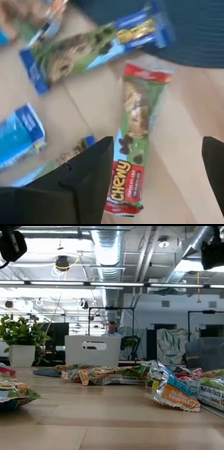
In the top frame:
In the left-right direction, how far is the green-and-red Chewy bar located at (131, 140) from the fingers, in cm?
1.6 centimetres to the left
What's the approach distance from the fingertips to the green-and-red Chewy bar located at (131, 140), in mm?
63 millimetres
